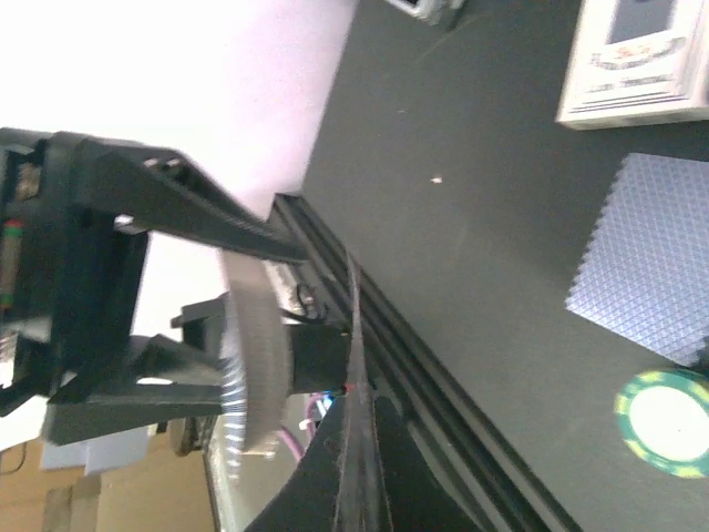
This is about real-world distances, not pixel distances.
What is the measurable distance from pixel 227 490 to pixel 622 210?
28.65 inches

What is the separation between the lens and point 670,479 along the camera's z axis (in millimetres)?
185

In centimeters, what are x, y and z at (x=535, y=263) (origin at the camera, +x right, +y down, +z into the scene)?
(10.9, -0.2, 25.4)

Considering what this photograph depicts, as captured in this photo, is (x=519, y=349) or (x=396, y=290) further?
(x=396, y=290)

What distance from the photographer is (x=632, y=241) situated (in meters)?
0.208

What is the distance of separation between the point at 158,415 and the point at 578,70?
252mm

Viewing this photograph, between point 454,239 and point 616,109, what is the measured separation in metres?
0.135

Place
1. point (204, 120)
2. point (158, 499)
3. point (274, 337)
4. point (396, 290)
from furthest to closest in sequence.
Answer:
point (158, 499)
point (204, 120)
point (396, 290)
point (274, 337)

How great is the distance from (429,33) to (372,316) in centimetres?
24.7

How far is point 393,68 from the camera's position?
406 millimetres

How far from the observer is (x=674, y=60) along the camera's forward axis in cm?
18.2

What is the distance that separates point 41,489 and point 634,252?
3.513 metres

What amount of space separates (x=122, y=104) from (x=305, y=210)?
0.241m

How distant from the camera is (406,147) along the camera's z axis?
1.234ft

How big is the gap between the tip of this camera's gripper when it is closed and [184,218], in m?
0.089

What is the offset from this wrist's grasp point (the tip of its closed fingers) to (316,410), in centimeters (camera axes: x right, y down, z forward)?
(-3.8, 11.7, 35.9)

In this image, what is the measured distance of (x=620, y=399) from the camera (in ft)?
0.613

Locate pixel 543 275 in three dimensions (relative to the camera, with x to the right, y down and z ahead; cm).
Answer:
(11.1, 0.5, 24.9)

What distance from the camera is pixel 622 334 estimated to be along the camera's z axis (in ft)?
0.683

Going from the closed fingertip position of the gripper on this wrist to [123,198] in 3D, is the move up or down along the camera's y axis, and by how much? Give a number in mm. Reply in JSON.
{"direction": "up", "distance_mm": 55}

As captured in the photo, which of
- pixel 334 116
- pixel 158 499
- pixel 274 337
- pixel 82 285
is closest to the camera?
pixel 274 337

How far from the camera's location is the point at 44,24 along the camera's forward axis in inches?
16.96

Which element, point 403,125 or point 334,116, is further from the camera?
point 334,116

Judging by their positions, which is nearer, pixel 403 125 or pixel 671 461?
pixel 671 461

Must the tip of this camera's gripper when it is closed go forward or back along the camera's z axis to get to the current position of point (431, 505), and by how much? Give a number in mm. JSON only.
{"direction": "back", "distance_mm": 43}

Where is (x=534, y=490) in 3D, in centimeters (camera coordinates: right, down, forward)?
(10.3, 12.5, 24.1)

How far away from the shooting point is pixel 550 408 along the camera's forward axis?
0.779 ft
